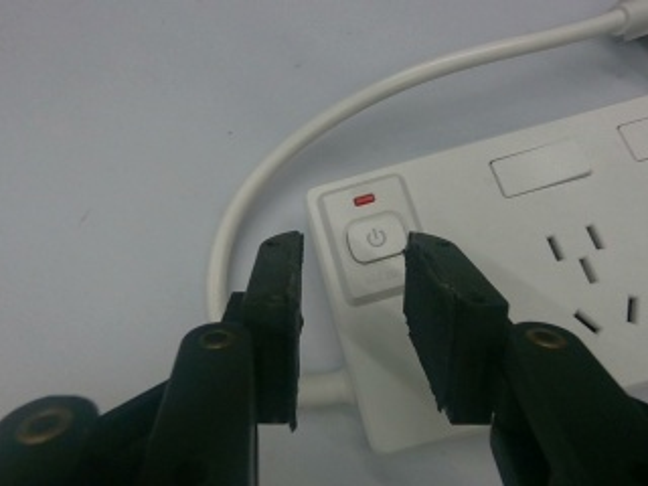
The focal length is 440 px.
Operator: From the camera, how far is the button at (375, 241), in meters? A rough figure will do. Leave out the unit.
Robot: 0.14
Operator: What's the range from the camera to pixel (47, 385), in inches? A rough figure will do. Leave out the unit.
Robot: 6
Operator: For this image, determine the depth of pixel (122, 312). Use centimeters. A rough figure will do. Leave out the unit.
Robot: 16
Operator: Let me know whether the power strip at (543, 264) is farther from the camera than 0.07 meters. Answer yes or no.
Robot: Yes
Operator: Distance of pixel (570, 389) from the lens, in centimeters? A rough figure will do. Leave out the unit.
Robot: 6
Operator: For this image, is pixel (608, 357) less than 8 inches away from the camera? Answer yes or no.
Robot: Yes
